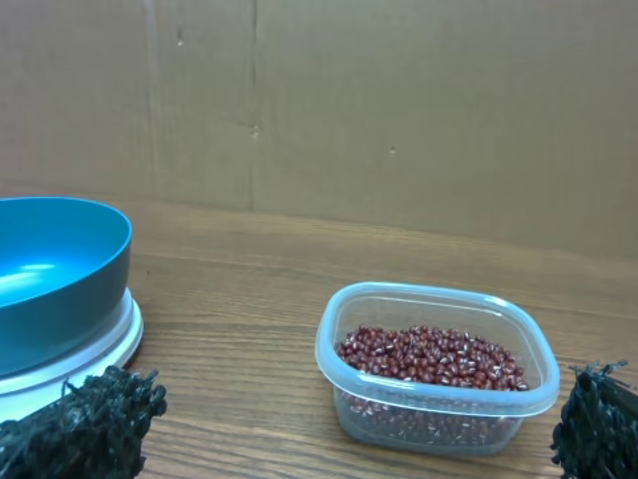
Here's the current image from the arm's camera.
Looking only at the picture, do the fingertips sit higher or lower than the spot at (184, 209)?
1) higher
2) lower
2) lower
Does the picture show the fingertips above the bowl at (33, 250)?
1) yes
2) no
2) no
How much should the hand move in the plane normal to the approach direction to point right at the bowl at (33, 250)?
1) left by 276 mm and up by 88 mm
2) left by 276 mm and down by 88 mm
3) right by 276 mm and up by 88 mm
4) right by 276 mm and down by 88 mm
2) left by 276 mm and down by 88 mm
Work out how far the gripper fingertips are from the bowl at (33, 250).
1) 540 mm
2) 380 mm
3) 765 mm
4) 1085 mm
2) 380 mm
